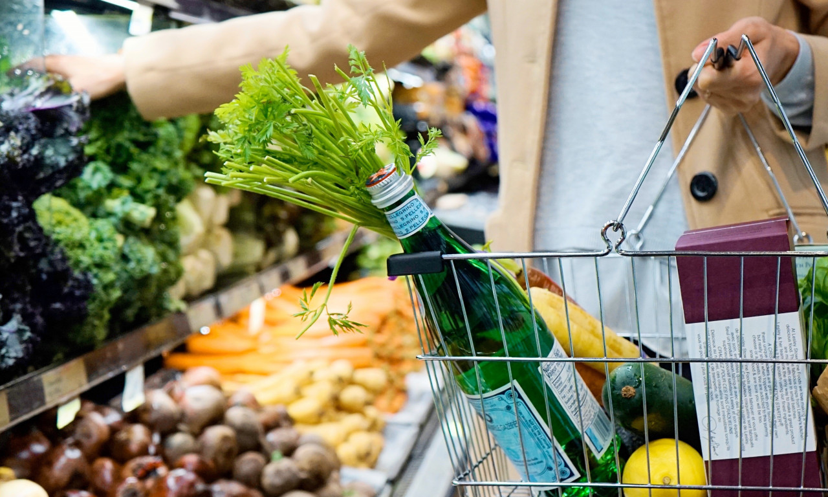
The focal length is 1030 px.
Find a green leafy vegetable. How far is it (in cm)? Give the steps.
Pixel: (312, 148)
Edges: (262, 61), (359, 325)
Size in the image = √((359 - 262)² + (325 - 61)²) = 281 px
Physical size ≈ 20.0 cm
Distance = focal length · physical size / size in the image = 1030 · 20.0 / 281 = 73.3 cm
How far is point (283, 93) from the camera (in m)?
0.720
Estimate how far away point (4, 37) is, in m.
0.971
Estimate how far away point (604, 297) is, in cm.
106.5
